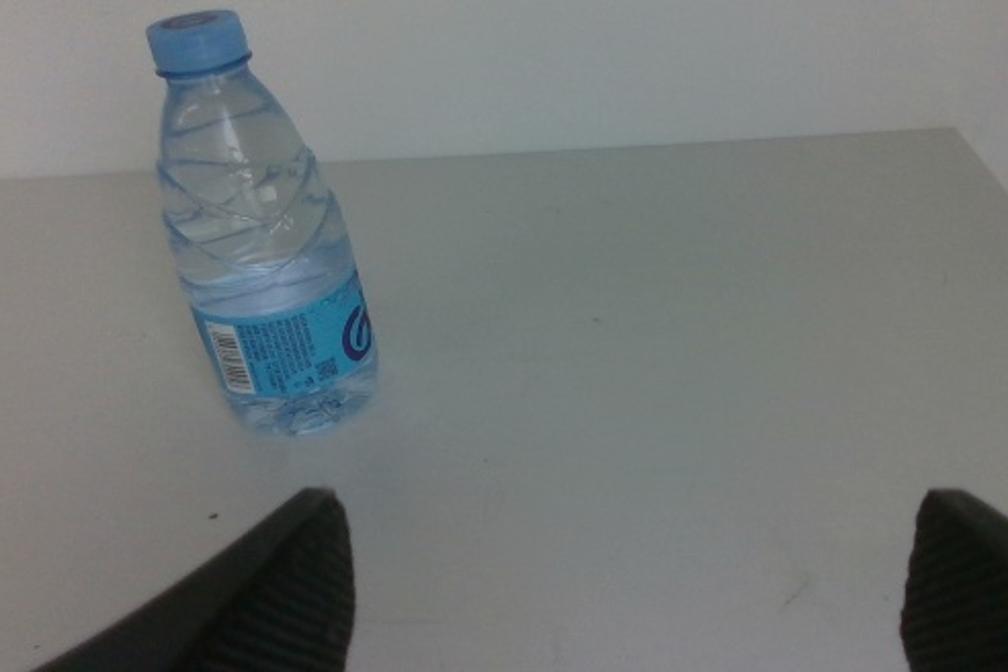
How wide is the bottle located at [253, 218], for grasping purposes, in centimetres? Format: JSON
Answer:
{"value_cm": 6.2}
